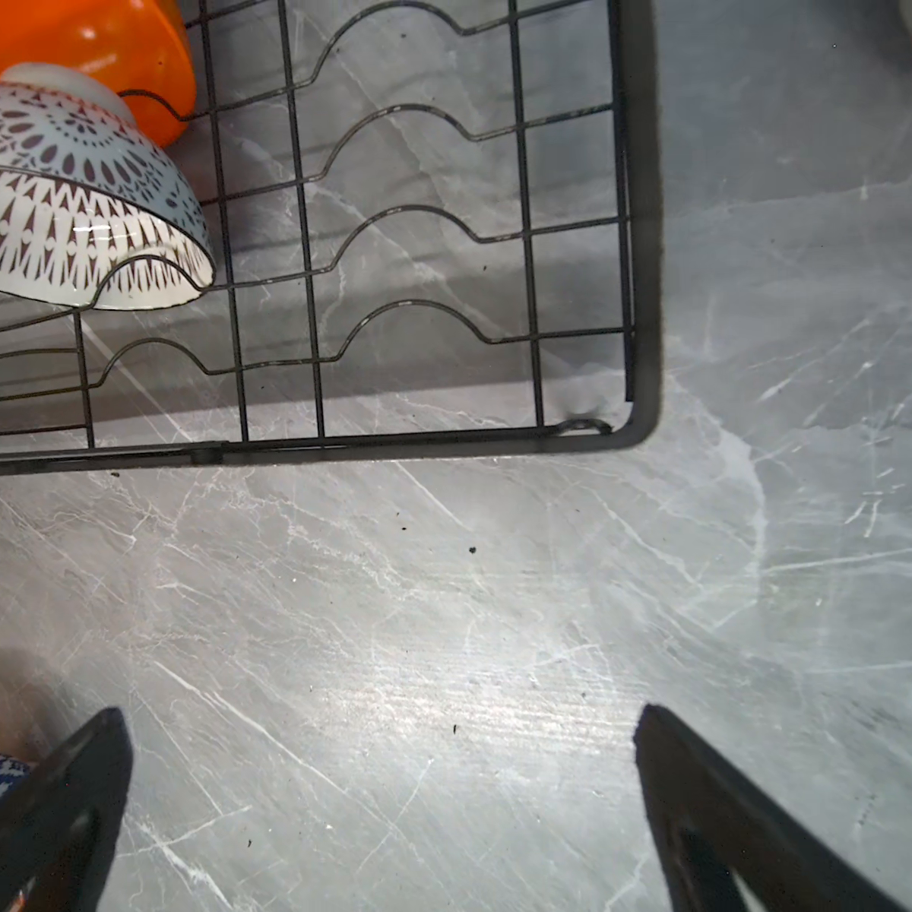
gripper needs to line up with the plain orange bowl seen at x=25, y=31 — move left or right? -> Left
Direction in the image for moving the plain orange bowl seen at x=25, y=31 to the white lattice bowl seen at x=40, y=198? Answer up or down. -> Down
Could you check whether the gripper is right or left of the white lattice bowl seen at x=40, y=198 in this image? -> Right
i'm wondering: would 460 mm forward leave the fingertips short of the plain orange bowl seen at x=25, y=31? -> No
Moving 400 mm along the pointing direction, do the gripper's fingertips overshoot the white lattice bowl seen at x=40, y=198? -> Yes
